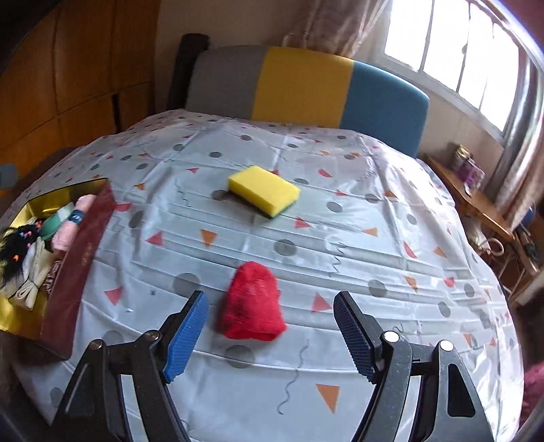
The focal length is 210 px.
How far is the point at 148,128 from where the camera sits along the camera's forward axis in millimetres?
607

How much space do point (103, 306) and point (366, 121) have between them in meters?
0.962

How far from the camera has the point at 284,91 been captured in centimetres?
72.1

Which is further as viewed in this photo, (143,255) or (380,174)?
(380,174)

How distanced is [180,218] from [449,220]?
58.5 centimetres

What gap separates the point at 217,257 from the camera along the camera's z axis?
255 millimetres

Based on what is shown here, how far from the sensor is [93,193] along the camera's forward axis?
26.1 centimetres

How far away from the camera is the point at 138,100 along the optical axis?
947 millimetres

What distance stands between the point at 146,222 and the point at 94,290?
12.7 cm

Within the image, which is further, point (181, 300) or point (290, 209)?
point (290, 209)

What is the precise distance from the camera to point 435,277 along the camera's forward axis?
278 mm

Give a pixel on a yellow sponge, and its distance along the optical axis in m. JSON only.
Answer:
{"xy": [264, 190], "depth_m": 0.317}

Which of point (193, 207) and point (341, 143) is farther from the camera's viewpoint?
point (341, 143)

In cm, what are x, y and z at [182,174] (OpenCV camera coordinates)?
(-17.2, -12.3, 37.2)

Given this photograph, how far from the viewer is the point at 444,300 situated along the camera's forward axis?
9.68 inches

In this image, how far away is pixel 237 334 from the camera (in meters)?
0.179

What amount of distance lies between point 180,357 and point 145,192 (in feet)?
1.115

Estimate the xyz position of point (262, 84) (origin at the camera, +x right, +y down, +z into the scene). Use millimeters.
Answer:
(-33, -659, 724)
